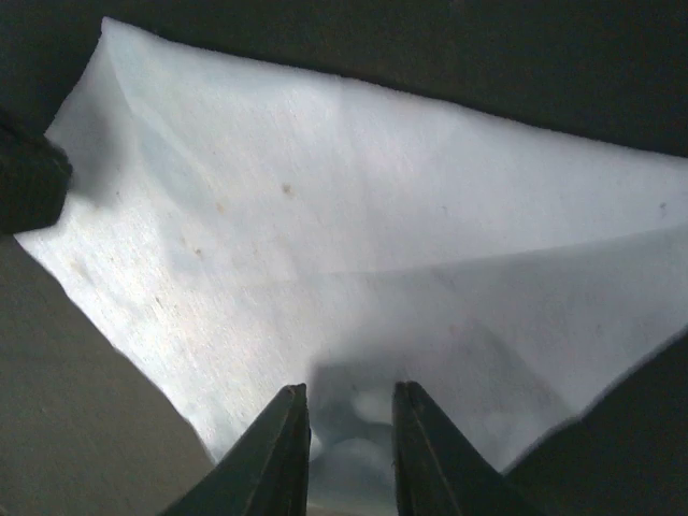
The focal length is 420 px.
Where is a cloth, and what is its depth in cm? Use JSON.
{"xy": [273, 226], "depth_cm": 10.2}
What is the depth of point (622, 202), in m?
0.084
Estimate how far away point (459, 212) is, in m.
0.091
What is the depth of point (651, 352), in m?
0.085
